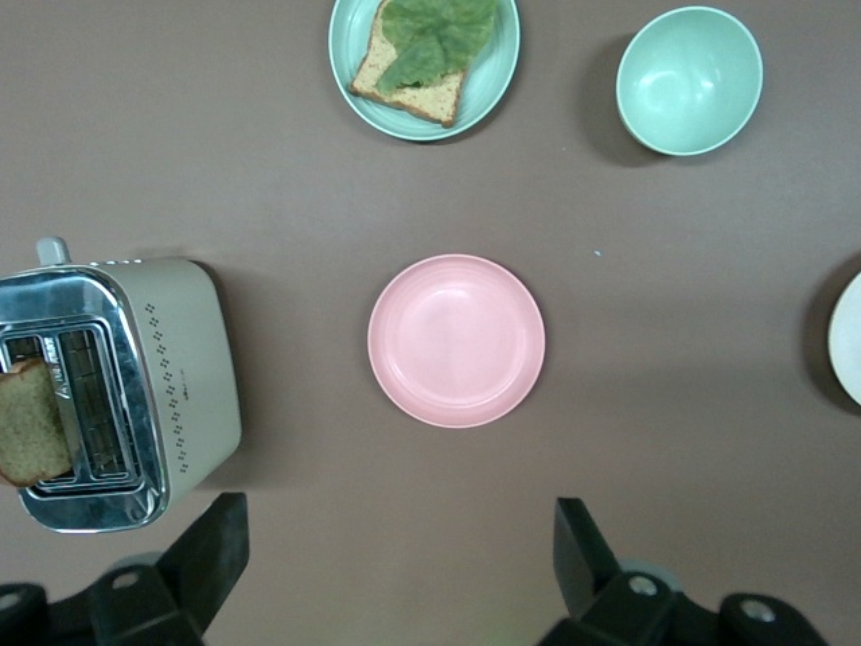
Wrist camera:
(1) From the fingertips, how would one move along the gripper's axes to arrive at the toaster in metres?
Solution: 0.26 meters left / 0.03 meters up / 0.30 meters forward
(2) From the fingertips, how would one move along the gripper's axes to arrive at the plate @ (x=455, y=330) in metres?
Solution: 0.03 meters right / 0.02 meters up / 0.45 meters forward
